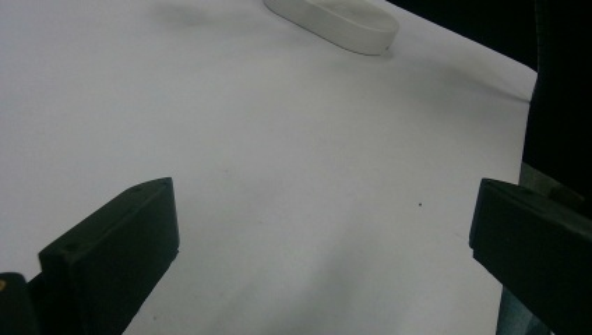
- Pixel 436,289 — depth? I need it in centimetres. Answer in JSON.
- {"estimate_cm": 16.5}
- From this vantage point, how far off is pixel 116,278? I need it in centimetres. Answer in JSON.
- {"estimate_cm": 6.4}
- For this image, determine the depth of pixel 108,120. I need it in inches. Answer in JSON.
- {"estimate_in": 7.4}
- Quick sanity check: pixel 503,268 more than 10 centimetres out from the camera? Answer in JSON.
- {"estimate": false}
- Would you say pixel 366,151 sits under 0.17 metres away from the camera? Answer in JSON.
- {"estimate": false}
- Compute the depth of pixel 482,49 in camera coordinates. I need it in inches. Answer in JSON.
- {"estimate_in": 19.4}
